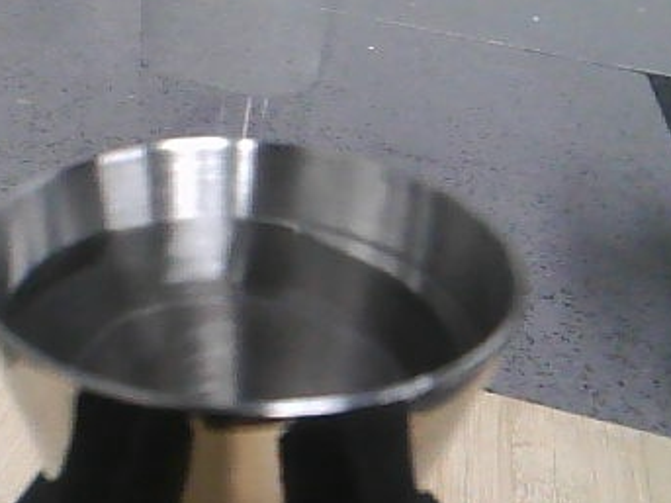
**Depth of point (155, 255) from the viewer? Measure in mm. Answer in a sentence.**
From the lens, point (155, 255) is about 101 millimetres away.

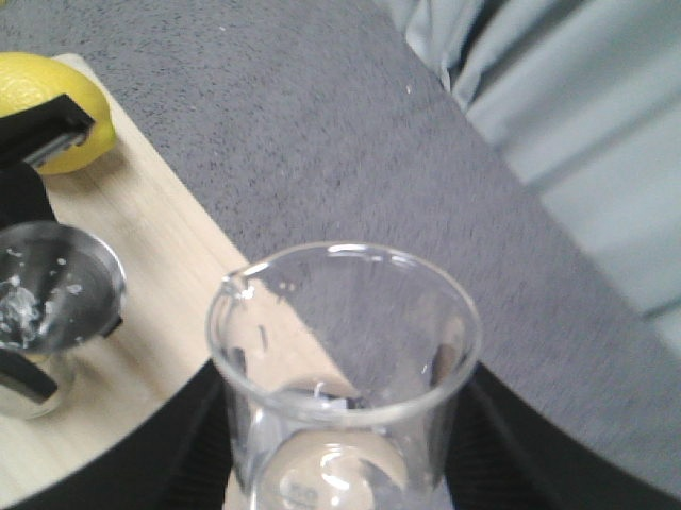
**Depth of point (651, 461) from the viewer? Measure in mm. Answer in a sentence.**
From the lens, point (651, 461) is about 476 millimetres away.

